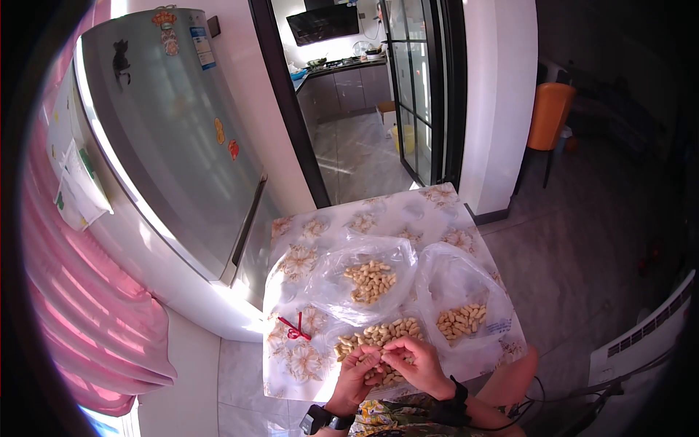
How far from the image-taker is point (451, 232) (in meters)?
0.607

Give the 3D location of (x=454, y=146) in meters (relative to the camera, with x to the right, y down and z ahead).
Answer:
(0.459, -0.337, 1.008)

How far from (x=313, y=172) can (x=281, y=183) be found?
169mm

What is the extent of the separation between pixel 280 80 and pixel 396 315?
85.0cm

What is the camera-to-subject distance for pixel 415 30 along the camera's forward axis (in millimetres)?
2125

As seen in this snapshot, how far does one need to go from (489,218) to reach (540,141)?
0.629 meters

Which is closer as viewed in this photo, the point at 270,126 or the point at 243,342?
the point at 270,126

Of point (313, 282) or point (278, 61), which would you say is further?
point (278, 61)

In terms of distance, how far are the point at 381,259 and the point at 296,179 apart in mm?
629

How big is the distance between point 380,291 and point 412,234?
0.212 meters

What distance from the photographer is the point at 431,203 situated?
2.298 ft

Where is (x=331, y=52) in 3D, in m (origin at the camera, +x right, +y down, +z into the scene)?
(-0.404, -2.142, 2.382)

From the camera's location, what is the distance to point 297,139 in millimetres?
884

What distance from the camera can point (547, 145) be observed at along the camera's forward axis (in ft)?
3.443

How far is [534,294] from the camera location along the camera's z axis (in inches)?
32.61

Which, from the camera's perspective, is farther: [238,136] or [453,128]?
[453,128]

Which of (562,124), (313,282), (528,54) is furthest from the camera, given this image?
(562,124)

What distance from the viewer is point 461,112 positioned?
0.855 m

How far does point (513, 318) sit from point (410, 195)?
0.503 metres

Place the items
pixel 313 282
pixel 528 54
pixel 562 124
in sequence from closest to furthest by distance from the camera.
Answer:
pixel 313 282 < pixel 528 54 < pixel 562 124

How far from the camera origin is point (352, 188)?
175.8 centimetres

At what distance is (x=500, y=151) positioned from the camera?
90.4cm

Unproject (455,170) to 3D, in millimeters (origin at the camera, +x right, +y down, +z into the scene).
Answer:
(491, -227, 1089)
